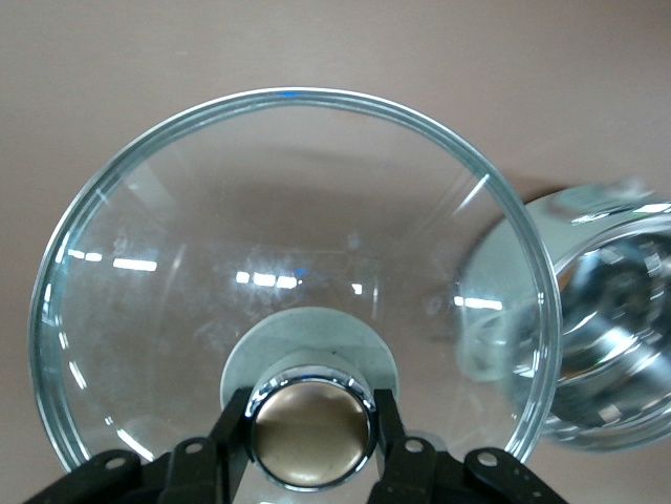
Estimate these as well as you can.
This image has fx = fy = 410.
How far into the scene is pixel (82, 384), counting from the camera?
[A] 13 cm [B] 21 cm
B
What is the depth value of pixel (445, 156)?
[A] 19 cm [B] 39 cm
B
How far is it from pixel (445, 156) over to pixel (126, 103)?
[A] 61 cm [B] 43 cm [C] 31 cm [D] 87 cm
C
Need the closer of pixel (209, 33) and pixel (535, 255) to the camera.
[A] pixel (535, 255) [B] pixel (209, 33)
A
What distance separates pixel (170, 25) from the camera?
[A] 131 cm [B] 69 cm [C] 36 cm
C
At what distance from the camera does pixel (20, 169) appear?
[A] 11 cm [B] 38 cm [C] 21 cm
B
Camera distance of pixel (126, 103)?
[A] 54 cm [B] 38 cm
B
